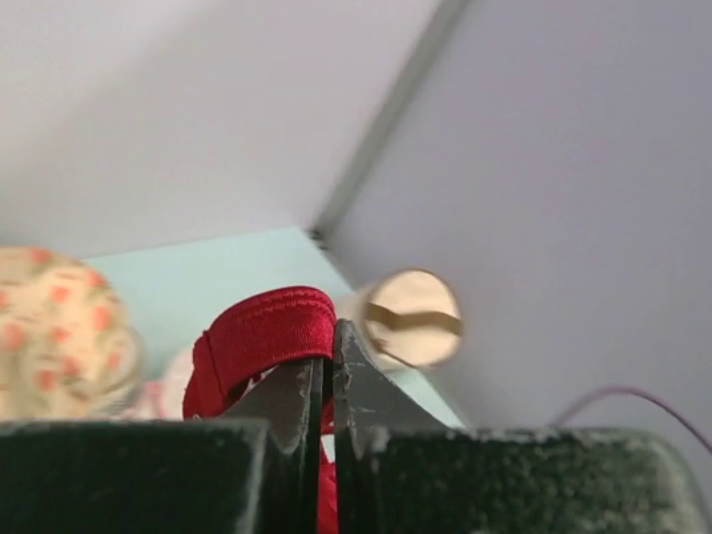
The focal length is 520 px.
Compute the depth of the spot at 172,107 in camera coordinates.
25.8 inches
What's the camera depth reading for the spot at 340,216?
42.7 inches
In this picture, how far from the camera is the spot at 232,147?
30.6 inches
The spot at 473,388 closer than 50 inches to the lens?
yes
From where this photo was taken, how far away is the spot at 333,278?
39.3 inches
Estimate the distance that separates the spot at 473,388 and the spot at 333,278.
12.8 inches
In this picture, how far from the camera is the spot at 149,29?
22.0 inches
